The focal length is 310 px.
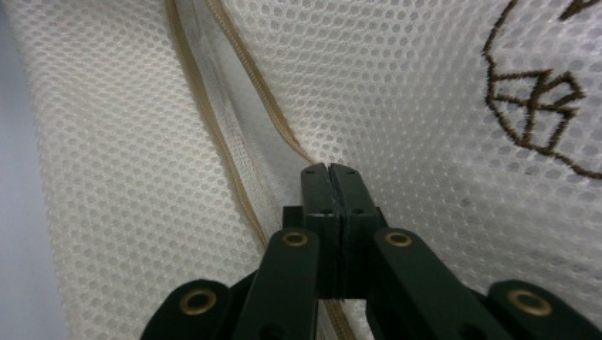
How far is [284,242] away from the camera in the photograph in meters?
0.070

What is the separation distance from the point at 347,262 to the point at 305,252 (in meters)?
0.019

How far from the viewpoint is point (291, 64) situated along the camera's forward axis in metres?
0.149

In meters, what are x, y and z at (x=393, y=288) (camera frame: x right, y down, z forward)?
(0.019, 0.024, 0.061)

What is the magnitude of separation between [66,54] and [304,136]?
4.26 inches

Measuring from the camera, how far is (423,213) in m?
0.123

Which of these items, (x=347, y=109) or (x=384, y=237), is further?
(x=347, y=109)

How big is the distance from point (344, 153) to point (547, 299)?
97 millimetres

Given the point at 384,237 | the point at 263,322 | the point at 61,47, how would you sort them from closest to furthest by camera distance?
the point at 263,322 < the point at 384,237 < the point at 61,47

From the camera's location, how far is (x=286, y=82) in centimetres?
15.3

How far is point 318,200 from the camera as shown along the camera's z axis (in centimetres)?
8.6

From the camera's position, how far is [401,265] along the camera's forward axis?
6.3 cm

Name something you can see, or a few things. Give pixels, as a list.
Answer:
- mesh (426, 85)

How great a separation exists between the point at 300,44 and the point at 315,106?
30 mm

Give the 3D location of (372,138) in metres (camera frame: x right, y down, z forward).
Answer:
(0.032, -0.014, 0.136)

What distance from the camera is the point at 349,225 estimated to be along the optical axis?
7.8 centimetres

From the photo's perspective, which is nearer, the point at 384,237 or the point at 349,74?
the point at 384,237

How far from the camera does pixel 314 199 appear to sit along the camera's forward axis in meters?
0.087
